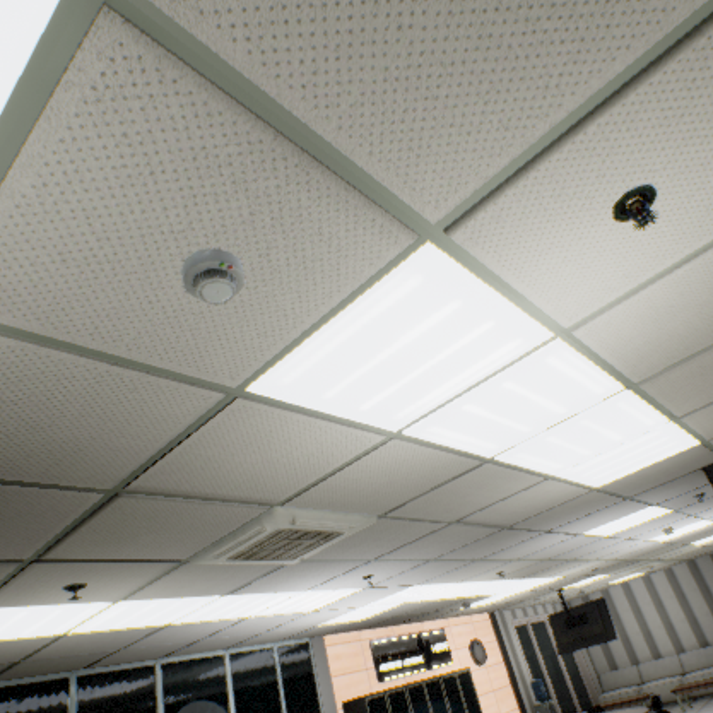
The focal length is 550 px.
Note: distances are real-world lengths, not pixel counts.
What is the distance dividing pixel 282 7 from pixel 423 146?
0.47m

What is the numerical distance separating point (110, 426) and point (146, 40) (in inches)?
59.0

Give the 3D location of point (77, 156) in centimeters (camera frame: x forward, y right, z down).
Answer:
(127, -60, -43)

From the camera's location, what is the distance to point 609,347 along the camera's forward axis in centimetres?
260

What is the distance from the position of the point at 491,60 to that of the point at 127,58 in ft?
2.53

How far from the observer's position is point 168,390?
81.7 inches

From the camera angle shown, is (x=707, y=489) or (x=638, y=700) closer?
(x=707, y=489)

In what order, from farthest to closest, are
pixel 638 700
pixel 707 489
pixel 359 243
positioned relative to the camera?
pixel 638 700 > pixel 707 489 > pixel 359 243

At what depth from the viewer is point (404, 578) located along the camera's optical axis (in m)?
6.47

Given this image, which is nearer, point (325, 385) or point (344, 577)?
point (325, 385)

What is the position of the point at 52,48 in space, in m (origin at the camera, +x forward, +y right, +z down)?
(1.11, -0.56, -0.57)

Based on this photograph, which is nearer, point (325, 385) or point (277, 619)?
point (325, 385)

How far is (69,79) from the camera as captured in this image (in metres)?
1.14

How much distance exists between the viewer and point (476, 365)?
8.01 feet

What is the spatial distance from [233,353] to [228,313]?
0.22m

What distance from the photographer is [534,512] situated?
512 centimetres

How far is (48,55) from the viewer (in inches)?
43.8

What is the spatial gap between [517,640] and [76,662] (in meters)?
11.2

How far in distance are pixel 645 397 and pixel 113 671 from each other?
7.03m

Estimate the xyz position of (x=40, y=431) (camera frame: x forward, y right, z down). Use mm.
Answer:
(2111, -1186, 295)

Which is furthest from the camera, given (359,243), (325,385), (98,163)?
(325,385)

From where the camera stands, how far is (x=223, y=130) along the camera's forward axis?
1291 millimetres

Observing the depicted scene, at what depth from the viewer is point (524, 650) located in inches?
544
